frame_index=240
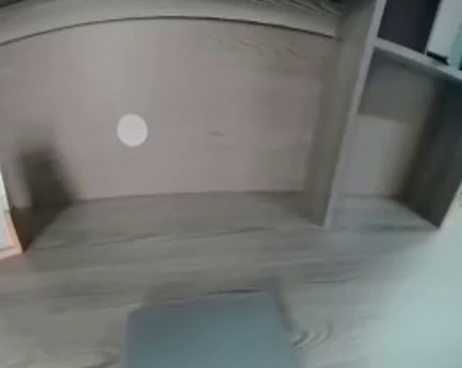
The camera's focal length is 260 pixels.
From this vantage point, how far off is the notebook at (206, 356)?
0.212 metres
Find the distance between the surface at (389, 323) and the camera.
0.225 metres
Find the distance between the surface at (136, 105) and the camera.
0.457 metres
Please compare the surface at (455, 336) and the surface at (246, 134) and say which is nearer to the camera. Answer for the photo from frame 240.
the surface at (455, 336)
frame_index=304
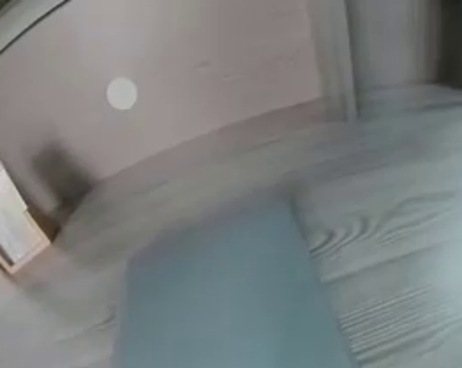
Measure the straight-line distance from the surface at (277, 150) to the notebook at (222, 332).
0.235 metres
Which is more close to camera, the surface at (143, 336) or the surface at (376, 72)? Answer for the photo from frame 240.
the surface at (143, 336)
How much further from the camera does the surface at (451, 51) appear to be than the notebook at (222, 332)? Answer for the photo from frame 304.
0.225 metres
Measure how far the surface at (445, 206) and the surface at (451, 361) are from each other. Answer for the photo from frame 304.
0.129 metres
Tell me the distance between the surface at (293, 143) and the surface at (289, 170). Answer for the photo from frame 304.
0.064 metres
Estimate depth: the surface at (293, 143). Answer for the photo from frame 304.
0.339 metres
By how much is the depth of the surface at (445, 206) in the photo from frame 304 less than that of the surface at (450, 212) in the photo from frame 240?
0.228 metres
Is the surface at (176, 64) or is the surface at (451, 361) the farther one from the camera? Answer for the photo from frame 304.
the surface at (176, 64)
